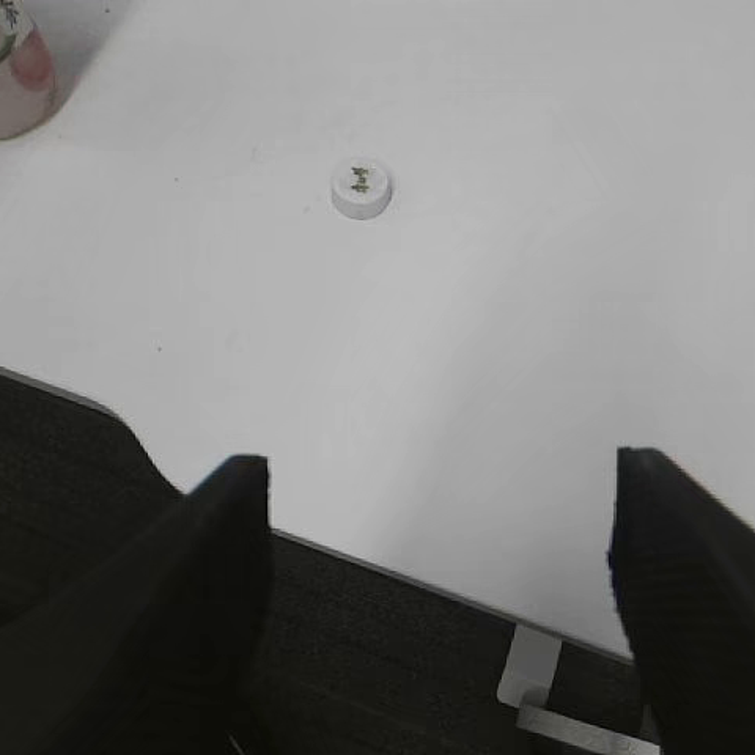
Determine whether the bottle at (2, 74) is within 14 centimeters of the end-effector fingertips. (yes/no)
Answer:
No
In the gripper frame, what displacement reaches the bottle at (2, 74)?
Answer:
Left 19.0 centimeters, then up 4.2 centimeters, then forward 26.5 centimeters
